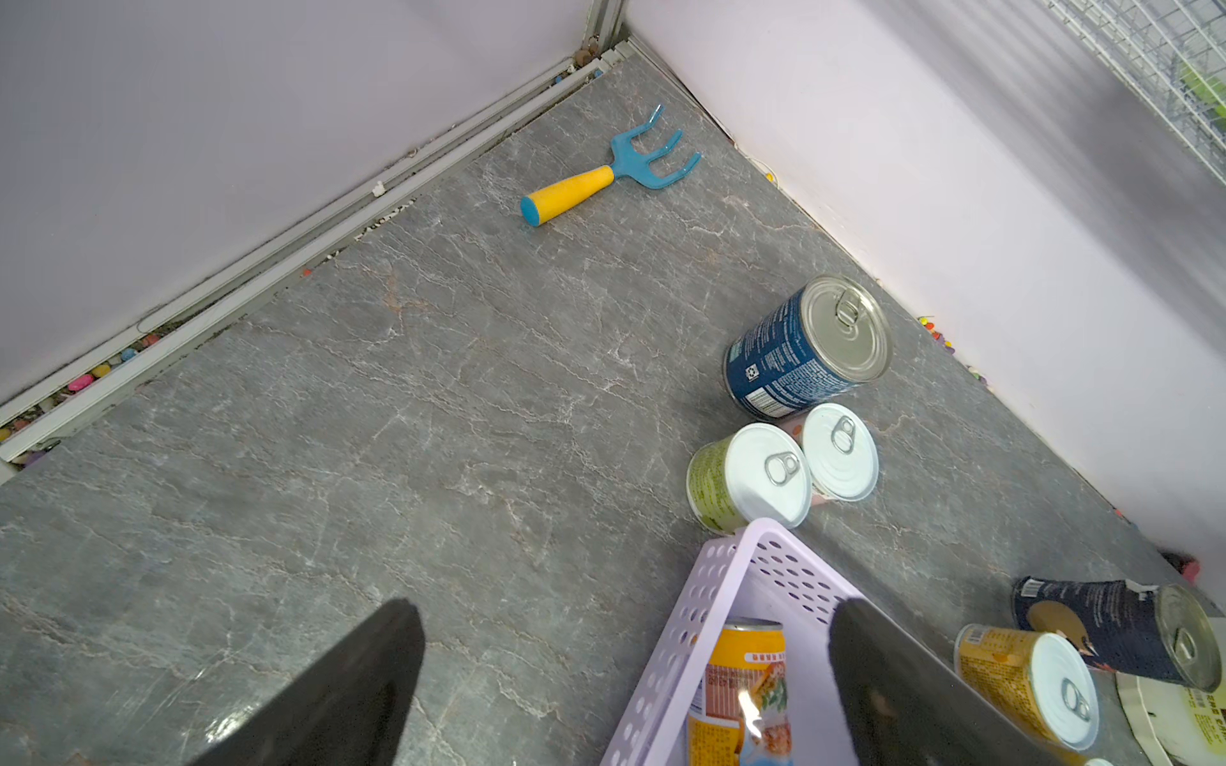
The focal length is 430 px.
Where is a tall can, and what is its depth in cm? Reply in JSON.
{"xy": [819, 346], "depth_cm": 31.3}
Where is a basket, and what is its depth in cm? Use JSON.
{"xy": [768, 565], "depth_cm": 32.8}
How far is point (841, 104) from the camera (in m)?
0.467
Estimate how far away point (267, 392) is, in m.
0.285
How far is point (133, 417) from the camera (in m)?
0.258
